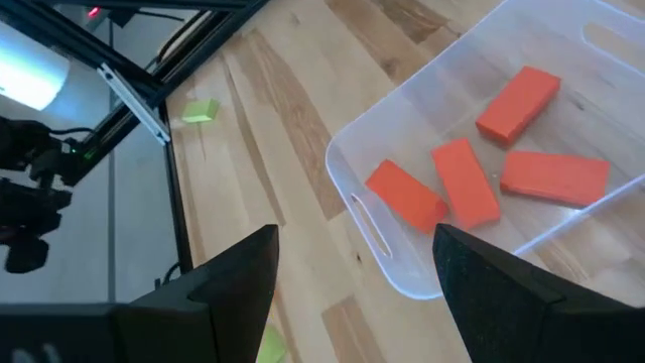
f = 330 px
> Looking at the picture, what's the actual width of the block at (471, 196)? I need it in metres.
0.03 m
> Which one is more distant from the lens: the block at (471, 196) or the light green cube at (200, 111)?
the light green cube
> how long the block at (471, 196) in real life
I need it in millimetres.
66 mm
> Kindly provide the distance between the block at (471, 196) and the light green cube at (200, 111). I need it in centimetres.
42 cm
